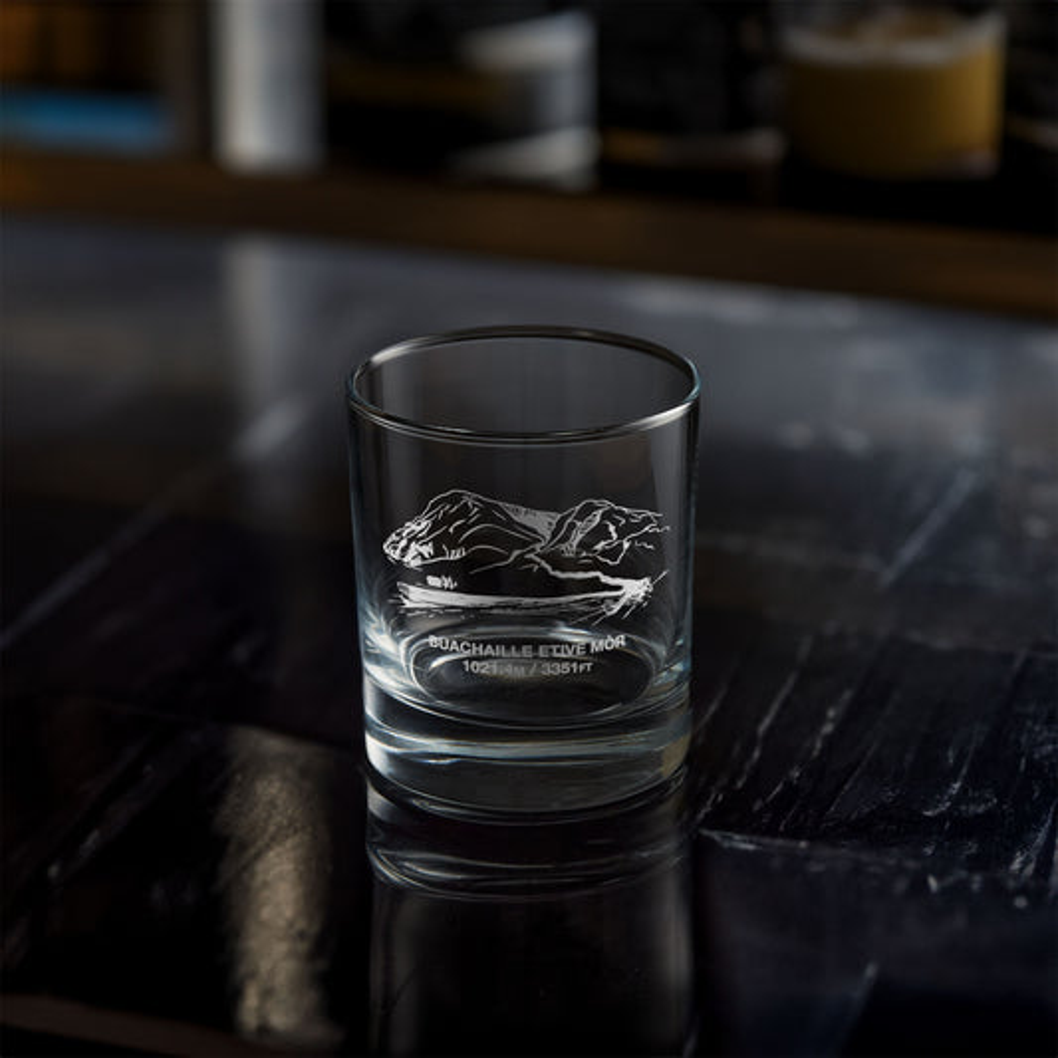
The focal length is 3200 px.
### How far does the camera sit from the glass rim?
Approximately 72.2 centimetres

### Not the pixel distance, the real one: how far is the glass base at <523, 755> from the clear drinking glass at <523, 562>?
Approximately 4.5 centimetres

### What's the depth to the clear drinking glass at <523, 562>?
Approximately 73.9 centimetres

### Where along the depth axis is the glass base, counting from the camera?
Approximately 74.6 centimetres

### How far from the camera would you say pixel <213, 804> is?
Approximately 79.7 centimetres

